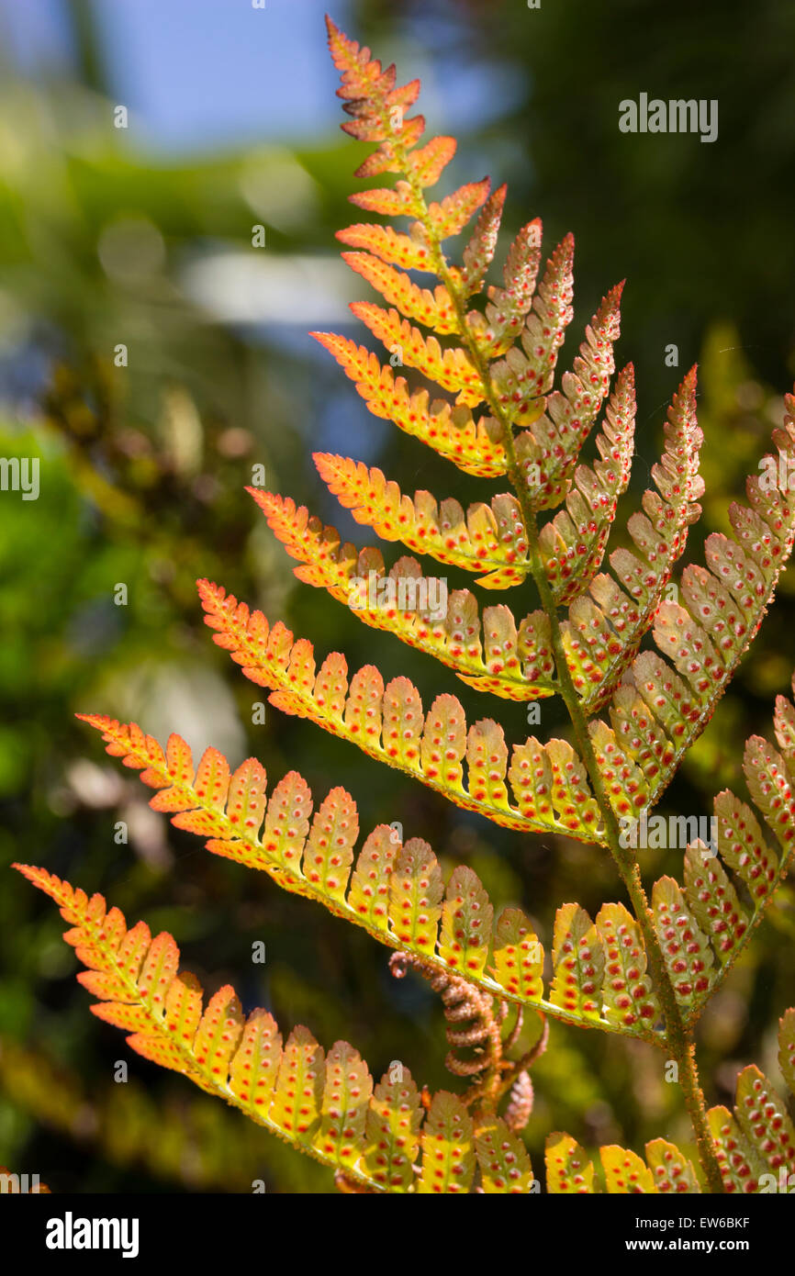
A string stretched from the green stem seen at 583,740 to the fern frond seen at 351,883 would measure 38 millimetres.
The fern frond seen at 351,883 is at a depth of 180 millimetres.
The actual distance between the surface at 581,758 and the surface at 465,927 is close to 27 millimetres.
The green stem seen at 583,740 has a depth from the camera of 172 millimetres.
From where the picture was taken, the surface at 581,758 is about 175 millimetres away.
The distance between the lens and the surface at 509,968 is 169 millimetres.
